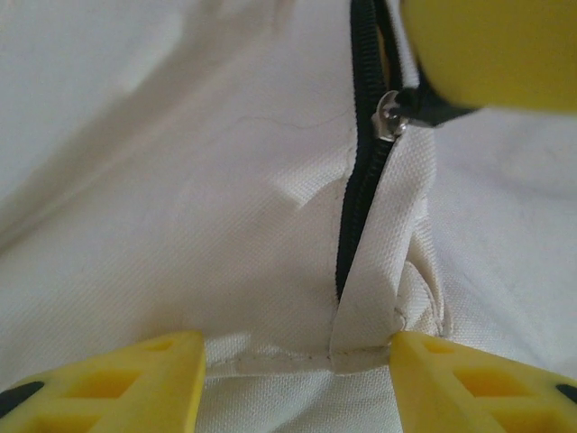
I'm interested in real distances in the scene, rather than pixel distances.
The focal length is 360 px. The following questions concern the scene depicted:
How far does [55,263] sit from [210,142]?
53 mm

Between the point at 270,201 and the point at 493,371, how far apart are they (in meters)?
0.064

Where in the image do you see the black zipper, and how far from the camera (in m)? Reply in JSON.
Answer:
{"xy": [359, 216], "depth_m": 0.097}

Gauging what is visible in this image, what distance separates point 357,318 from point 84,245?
7.6 centimetres

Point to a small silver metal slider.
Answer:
(389,115)

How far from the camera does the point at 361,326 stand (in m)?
0.096

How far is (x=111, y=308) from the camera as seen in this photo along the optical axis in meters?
0.092

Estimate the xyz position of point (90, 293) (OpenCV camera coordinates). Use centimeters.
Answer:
(-5.3, 2.0, 9.1)

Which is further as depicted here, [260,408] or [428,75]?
[260,408]

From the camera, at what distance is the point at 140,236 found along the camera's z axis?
0.309 ft

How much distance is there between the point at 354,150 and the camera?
3.72 inches

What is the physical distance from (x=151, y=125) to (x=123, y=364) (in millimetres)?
66

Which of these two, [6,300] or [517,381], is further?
[6,300]

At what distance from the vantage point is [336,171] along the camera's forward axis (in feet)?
0.315

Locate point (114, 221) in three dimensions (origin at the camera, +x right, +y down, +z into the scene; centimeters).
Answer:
(-4.9, 0.1, 9.6)

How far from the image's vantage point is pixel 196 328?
9.4cm

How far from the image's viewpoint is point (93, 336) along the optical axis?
0.301 ft

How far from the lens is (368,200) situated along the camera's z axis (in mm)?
96

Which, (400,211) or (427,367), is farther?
(400,211)
